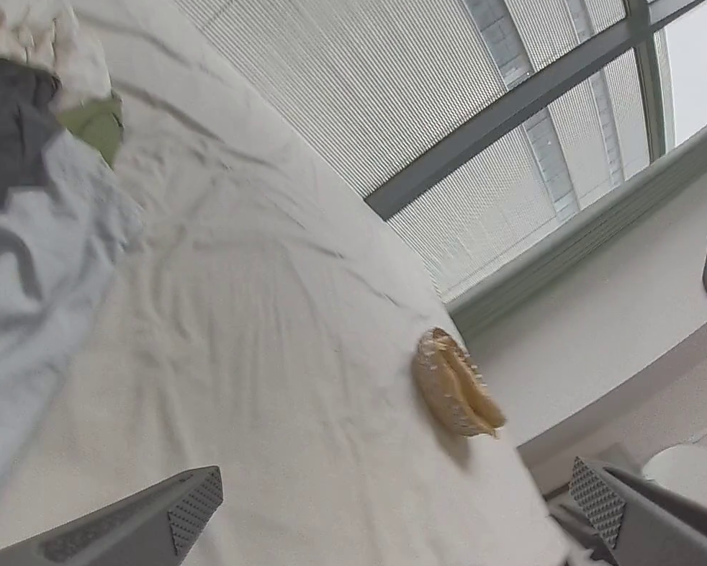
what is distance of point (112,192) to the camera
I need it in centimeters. Depth: 36 centimeters.
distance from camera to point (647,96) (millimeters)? About 1533 millimeters.
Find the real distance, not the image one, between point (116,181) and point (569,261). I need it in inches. Best guess: 89 inches.
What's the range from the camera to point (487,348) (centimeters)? Maybe 223 centimeters.
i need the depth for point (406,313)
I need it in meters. Roughly 1.07 meters from the viewpoint.
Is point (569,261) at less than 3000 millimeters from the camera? Yes
